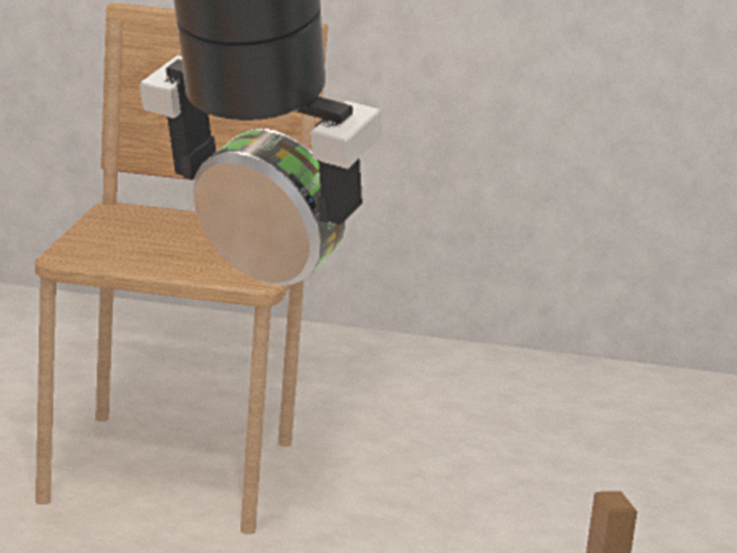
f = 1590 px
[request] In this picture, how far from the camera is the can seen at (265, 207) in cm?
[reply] 85.6
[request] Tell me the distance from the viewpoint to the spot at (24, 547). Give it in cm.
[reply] 270.4
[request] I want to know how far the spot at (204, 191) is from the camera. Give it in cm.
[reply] 87.6
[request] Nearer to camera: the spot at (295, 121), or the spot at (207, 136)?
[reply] spot at (207, 136)
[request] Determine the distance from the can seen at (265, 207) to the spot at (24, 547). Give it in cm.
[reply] 198.8
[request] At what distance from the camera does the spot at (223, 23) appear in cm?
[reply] 77.2
